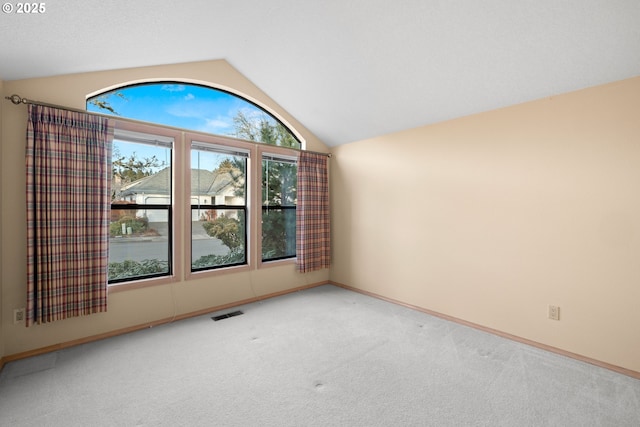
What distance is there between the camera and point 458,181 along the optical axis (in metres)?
3.16

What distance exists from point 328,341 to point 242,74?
328 cm

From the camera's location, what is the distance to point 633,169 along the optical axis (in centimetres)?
215

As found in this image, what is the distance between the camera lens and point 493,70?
2449mm

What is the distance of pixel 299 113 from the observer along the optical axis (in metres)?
4.05

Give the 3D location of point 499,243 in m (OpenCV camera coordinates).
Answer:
(1.77, 0.30, 2.85)

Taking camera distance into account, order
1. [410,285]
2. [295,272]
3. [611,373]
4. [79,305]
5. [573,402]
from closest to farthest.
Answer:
1. [573,402]
2. [611,373]
3. [79,305]
4. [410,285]
5. [295,272]

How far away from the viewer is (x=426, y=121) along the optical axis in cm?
337

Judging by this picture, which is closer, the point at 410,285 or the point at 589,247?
the point at 589,247

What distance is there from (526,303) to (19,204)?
177 inches

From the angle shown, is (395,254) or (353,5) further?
(395,254)

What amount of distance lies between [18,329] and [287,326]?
2247mm

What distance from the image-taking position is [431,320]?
3197 mm

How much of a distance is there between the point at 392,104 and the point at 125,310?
139 inches

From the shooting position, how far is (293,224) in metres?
4.40

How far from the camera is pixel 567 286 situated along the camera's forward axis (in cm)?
244

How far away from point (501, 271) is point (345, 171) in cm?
244

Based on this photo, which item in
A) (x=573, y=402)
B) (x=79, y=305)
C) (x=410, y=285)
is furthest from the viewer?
(x=410, y=285)

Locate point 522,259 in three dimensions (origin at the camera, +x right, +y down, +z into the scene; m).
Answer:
(1.89, 0.43, 2.70)

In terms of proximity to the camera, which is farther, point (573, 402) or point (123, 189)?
point (123, 189)

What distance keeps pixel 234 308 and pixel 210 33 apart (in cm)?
296

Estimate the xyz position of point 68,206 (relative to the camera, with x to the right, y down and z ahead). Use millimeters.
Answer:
(-2166, -60, 2490)

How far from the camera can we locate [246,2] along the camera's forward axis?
229cm
